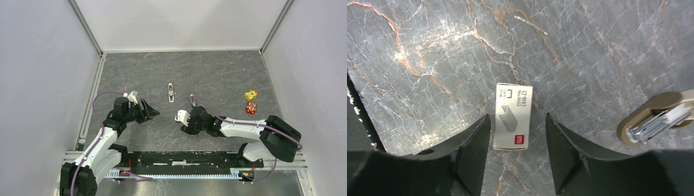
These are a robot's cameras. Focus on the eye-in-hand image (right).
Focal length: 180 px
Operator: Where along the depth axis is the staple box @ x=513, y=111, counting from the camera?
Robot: 15.1 cm
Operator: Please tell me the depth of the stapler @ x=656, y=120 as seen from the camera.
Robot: 16.4 cm
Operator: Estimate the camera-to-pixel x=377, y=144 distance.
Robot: 15.5 cm
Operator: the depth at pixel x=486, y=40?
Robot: 15.4 cm
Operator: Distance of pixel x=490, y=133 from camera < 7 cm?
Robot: no
